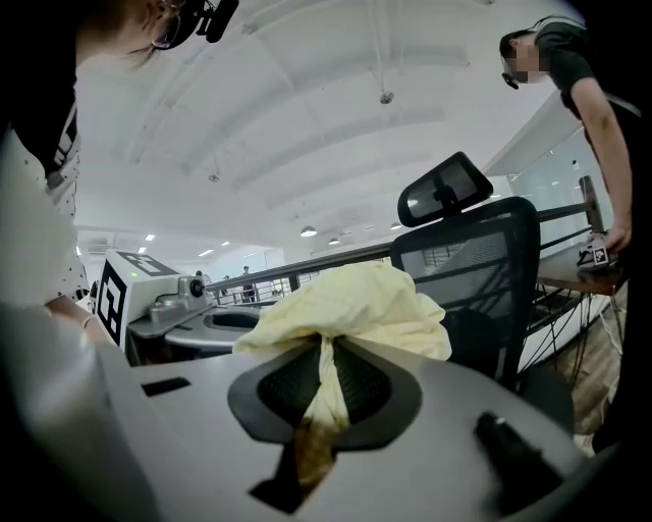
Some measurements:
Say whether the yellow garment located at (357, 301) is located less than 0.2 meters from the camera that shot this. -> yes
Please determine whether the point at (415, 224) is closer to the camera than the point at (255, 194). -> yes
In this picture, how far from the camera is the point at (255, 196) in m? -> 4.34 meters
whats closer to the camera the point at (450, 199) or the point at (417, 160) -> the point at (450, 199)
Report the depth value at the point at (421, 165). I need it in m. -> 3.97 meters
